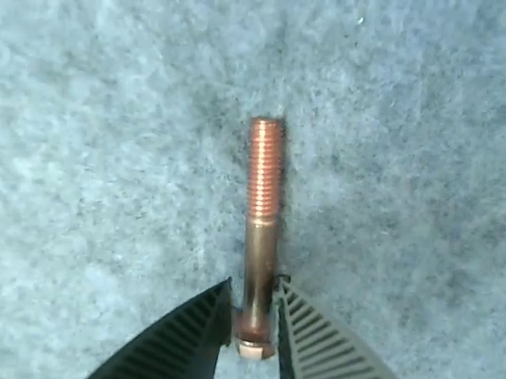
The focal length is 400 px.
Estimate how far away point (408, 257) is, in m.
0.14
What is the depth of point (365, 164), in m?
0.12
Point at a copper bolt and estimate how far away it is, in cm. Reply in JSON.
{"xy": [263, 191], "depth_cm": 11.5}
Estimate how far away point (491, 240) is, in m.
0.14
